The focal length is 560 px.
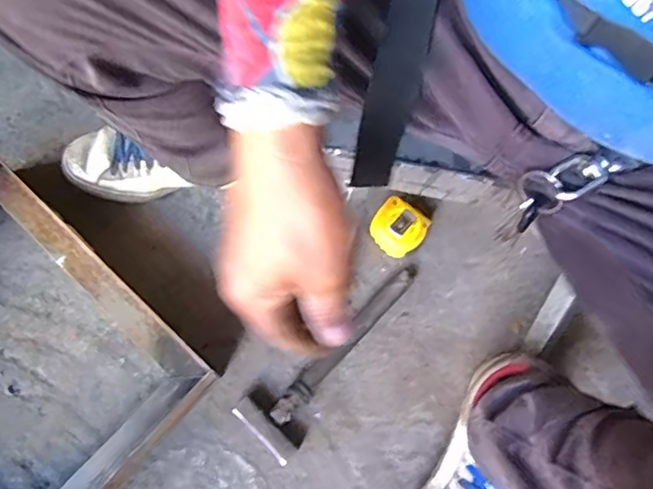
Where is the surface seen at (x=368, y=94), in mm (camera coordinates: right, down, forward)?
(26, -95, 361)

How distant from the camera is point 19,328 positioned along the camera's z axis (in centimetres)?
65.3

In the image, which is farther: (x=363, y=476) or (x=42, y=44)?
(x=363, y=476)

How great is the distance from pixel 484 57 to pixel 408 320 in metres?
0.386

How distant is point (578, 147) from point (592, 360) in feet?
1.316

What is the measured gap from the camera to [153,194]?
0.692m

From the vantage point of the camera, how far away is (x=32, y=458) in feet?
1.978

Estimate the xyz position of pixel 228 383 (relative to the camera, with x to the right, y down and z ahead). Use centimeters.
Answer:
(-11.4, 16.1, 64.3)

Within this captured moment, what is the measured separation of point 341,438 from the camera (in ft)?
2.094

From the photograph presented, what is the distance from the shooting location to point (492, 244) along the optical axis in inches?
28.81

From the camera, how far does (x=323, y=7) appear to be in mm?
250

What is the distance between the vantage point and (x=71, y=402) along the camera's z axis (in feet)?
2.045

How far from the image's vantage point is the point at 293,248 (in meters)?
0.268

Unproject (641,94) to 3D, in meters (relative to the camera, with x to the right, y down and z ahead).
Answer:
(0.154, -0.074, 0.290)

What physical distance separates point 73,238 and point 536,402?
52.8 cm

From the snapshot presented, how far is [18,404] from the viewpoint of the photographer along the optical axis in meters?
0.621

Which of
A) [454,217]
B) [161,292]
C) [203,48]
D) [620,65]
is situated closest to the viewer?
[620,65]

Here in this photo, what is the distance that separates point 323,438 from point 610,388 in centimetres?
34.0

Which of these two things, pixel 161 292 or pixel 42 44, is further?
pixel 161 292

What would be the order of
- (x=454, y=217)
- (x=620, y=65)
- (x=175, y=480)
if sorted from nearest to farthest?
1. (x=620, y=65)
2. (x=175, y=480)
3. (x=454, y=217)

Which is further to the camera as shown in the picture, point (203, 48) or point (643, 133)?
point (203, 48)

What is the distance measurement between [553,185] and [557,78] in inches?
2.66

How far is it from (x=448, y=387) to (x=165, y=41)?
49.8 cm
